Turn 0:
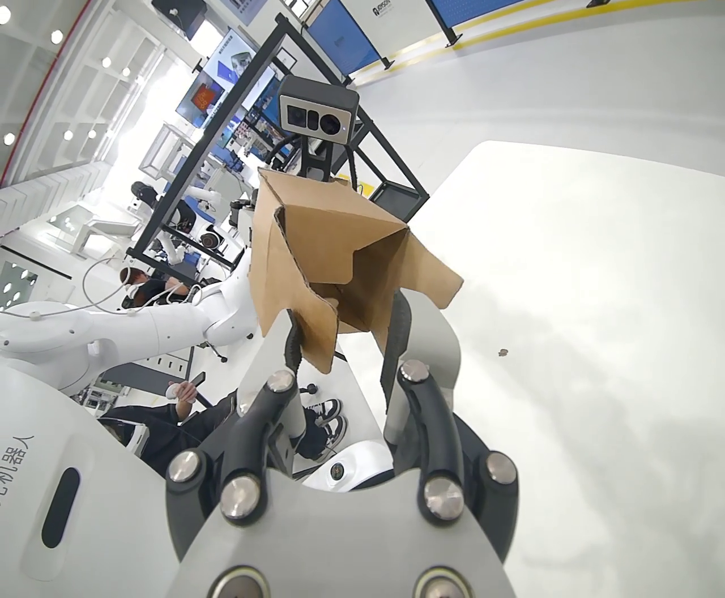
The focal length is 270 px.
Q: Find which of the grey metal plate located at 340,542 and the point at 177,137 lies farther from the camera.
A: the point at 177,137
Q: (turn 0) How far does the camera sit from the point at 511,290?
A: 0.443m
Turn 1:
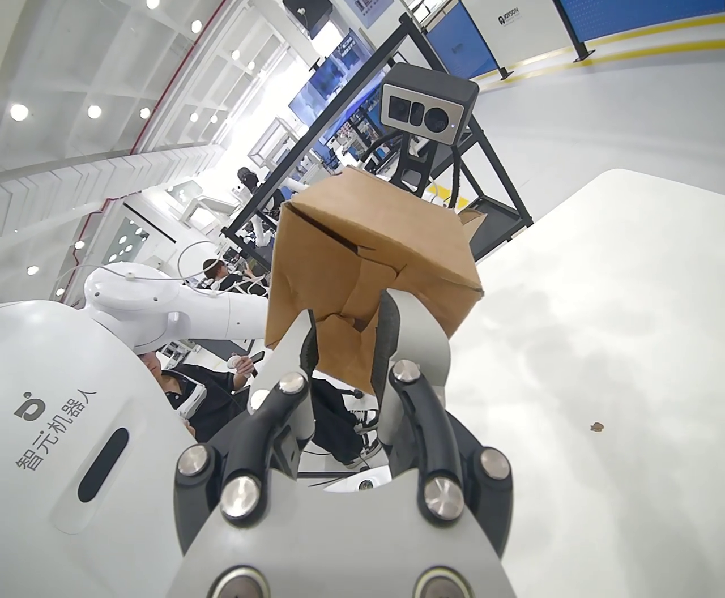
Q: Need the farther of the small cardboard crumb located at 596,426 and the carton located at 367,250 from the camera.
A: the small cardboard crumb
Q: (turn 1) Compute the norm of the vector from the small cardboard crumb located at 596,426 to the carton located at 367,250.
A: 0.391m
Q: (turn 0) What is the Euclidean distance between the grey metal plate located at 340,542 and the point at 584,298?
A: 0.447m
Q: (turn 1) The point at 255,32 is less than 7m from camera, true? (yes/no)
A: yes
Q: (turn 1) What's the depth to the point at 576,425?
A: 0.329m
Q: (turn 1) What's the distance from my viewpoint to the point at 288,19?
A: 3.981m
